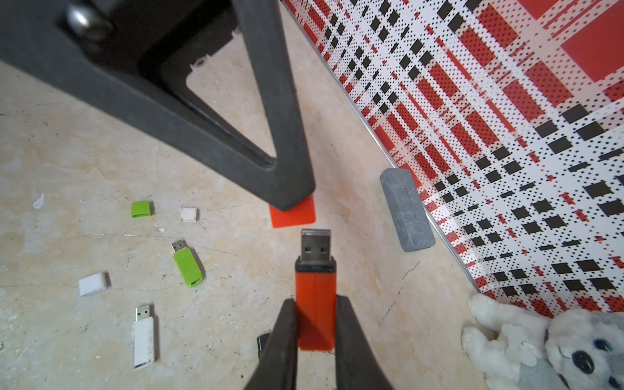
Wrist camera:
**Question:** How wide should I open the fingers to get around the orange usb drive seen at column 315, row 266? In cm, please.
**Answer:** 1.6 centimetres

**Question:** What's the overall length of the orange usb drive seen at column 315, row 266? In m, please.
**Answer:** 0.051 metres

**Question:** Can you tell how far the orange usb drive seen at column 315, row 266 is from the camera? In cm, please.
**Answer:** 8.9 centimetres

